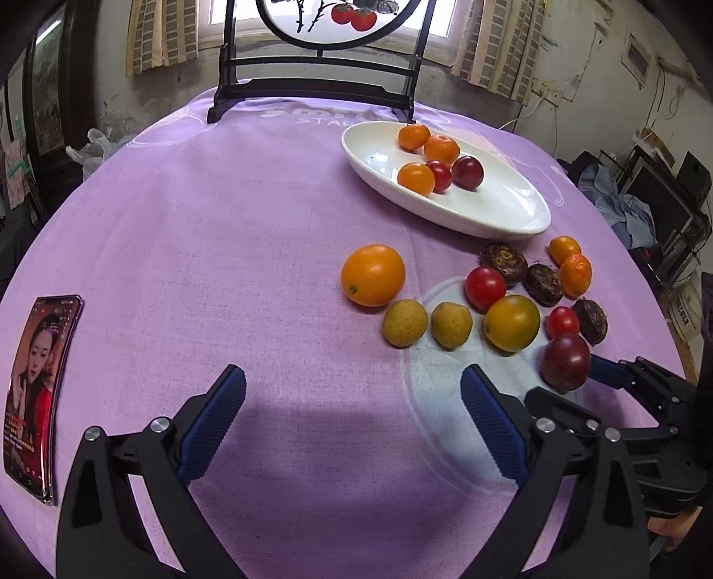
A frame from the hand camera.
closest between the point at (x=514, y=418) and the point at (x=177, y=322): The point at (x=514, y=418).
depth reading for the point at (x=576, y=216): 333 mm.
depth reading for the point at (x=477, y=339): 170 mm.
the point at (x=246, y=464) camera distance: 106 mm.
larger camera distance the point at (x=182, y=202) or the point at (x=445, y=86): The point at (x=445, y=86).
spatial distance the point at (x=477, y=339) to the point at (x=246, y=464): 159 mm.
